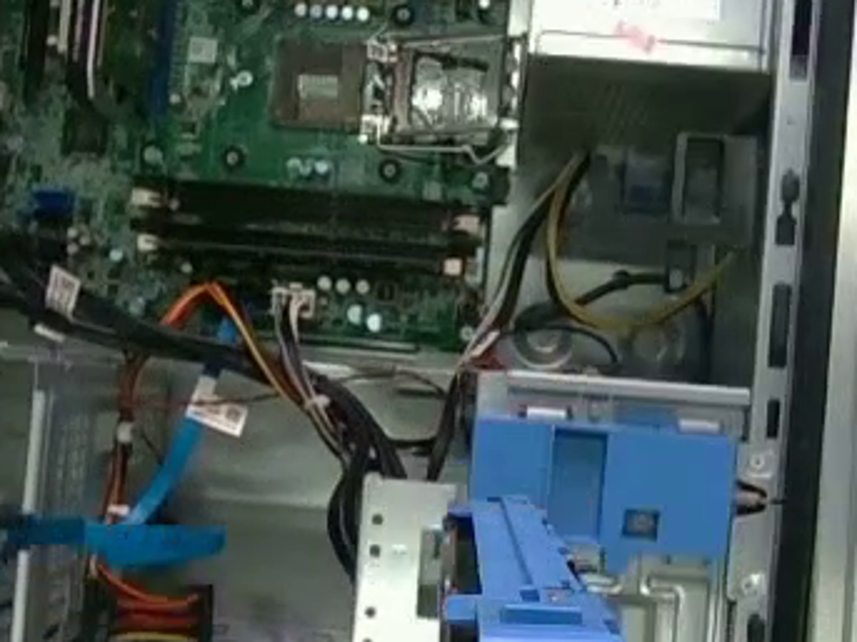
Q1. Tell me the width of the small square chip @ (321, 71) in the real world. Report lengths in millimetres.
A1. approx. 40mm

